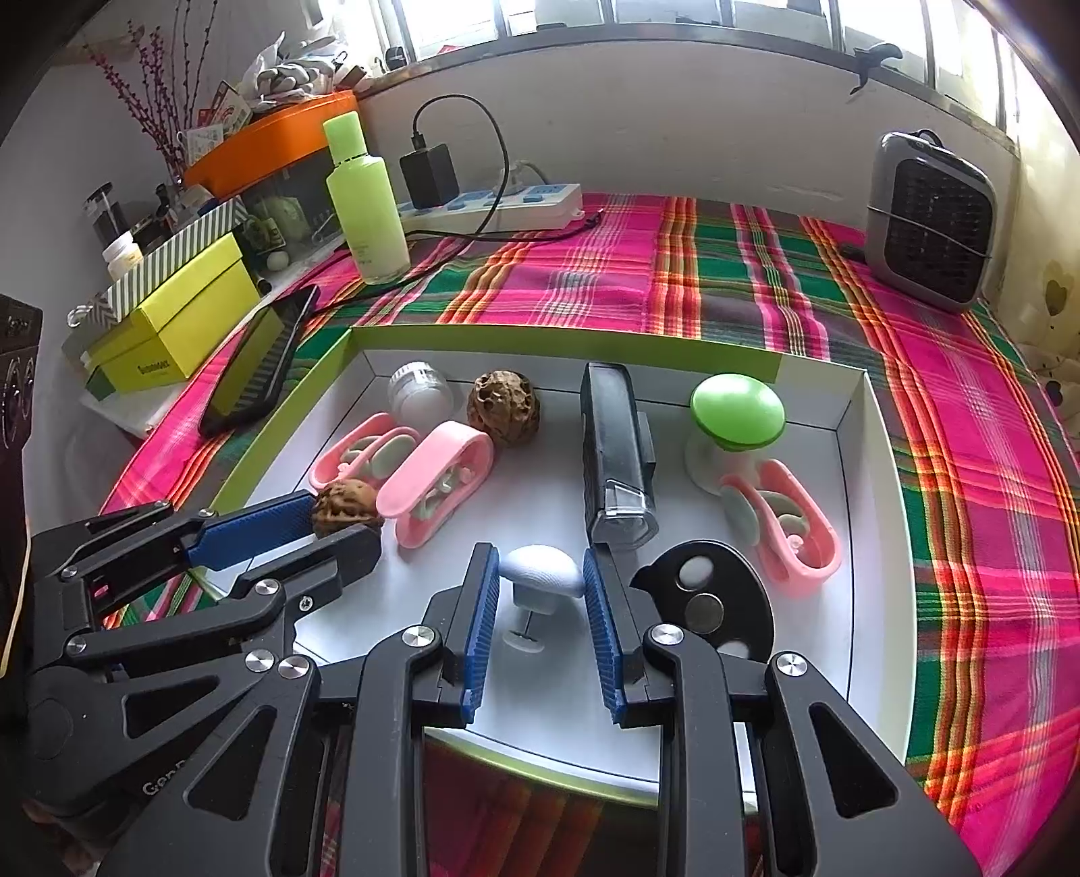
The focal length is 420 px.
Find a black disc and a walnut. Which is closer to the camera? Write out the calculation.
Black disc: at (703, 585), depth ≈ 10.2 cm
Walnut: at (504, 406), depth ≈ 15.2 cm
Depths: 10.2 < 15.2
Answer: black disc
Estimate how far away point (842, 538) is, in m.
0.118
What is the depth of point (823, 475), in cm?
13.6
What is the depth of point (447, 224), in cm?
35.3
